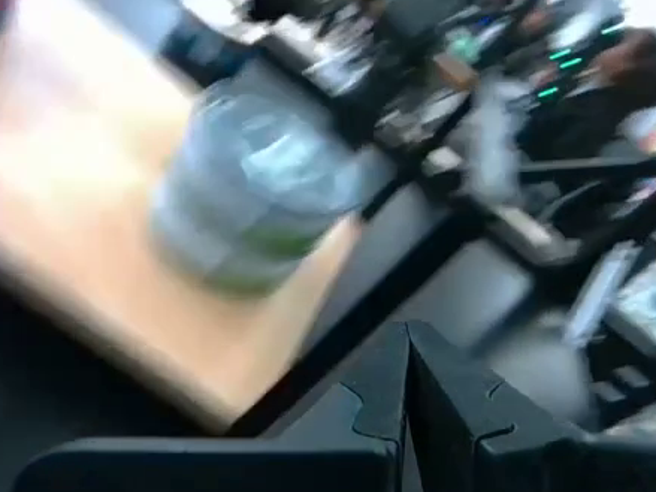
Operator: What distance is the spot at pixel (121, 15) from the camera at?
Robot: I'd estimate 46.6cm.
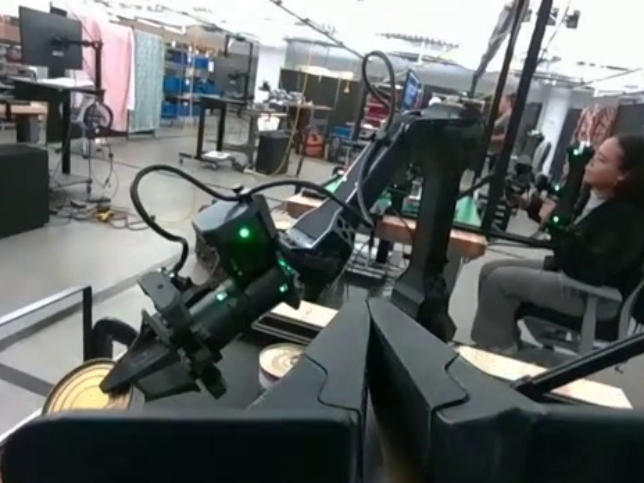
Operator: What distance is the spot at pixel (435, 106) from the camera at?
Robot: I'd estimate 56.4cm.
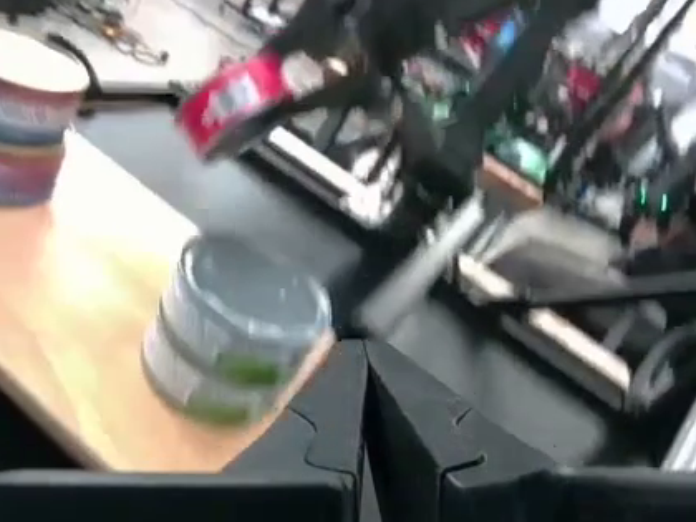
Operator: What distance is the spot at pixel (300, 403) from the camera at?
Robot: I'd estimate 7.4cm.
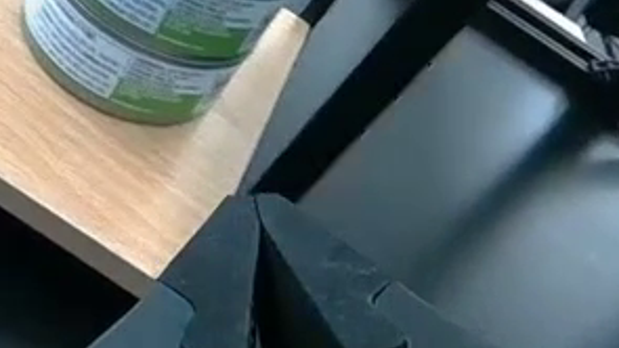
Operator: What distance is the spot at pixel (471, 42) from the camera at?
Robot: I'd estimate 59.7cm.
